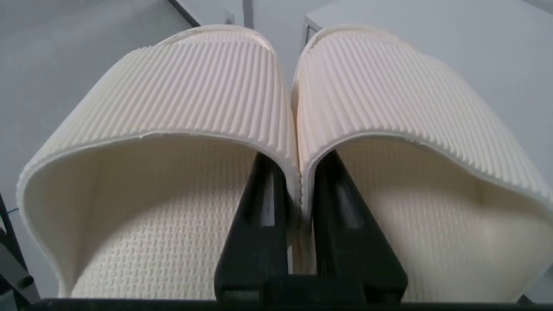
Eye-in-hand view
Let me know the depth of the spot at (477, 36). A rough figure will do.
397 mm.
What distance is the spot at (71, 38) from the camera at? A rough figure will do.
1726 mm.
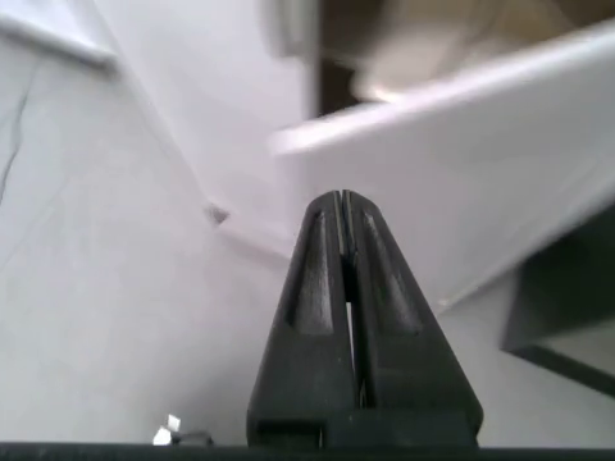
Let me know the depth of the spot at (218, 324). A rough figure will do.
1020 mm.
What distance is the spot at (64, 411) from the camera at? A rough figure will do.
966 mm.
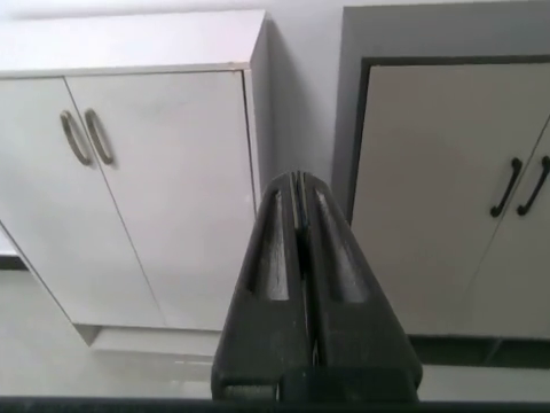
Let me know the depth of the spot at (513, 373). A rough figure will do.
1072 mm.
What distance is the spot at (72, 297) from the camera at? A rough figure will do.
1146 mm.
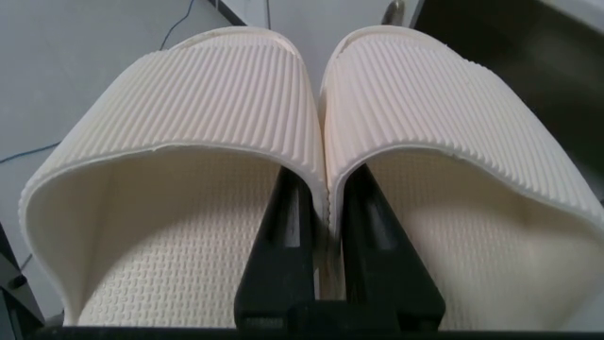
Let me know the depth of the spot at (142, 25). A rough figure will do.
1475 mm.
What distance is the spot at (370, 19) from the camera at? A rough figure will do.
367 mm.
